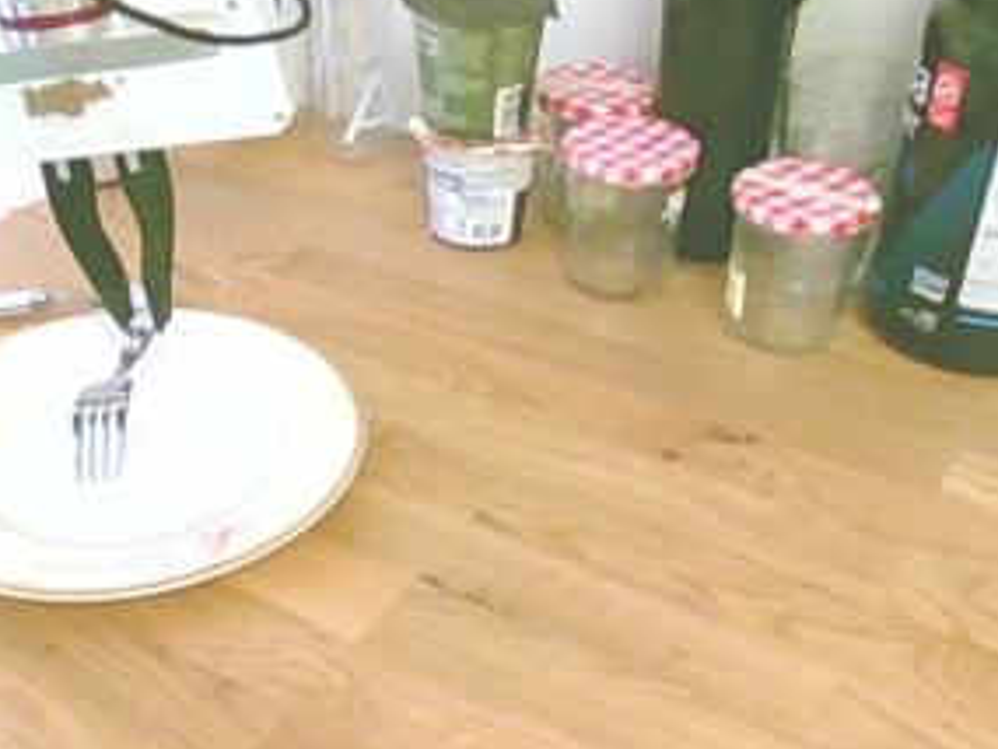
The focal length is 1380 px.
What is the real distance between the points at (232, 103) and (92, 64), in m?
0.067
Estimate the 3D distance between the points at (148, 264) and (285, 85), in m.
0.119
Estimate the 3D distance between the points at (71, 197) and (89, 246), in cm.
2.6
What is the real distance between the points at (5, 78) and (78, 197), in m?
0.065
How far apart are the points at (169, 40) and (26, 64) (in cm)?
7.0
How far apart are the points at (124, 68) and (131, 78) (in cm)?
0.5
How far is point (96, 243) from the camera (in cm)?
69.1
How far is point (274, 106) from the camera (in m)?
0.640
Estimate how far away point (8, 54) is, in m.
0.637
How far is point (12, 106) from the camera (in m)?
0.648
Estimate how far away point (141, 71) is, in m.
0.636
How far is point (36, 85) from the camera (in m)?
0.642
